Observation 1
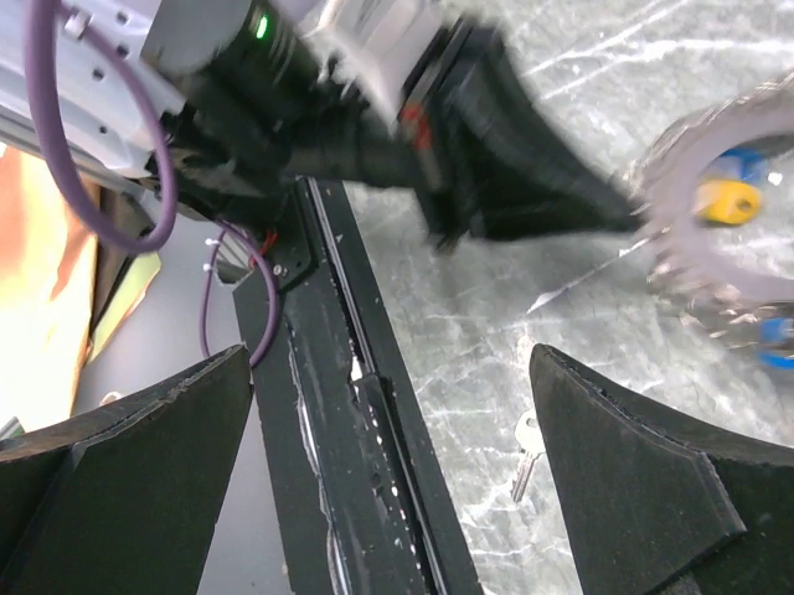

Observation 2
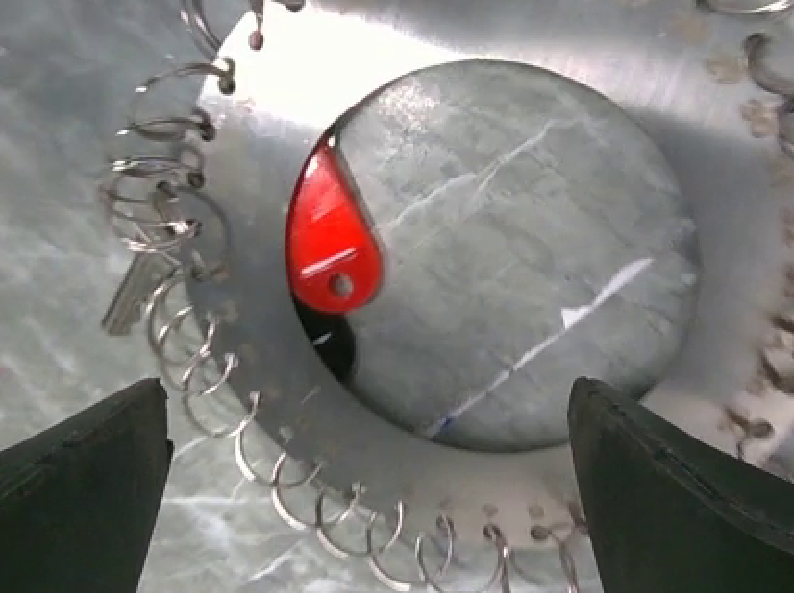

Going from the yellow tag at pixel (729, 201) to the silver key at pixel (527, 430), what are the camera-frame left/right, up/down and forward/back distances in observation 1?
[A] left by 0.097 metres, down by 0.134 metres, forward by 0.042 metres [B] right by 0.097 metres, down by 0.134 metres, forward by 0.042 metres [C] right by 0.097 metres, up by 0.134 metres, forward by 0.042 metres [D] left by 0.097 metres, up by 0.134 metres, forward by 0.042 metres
[A]
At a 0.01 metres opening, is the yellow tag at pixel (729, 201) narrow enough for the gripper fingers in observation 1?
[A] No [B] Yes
[A]
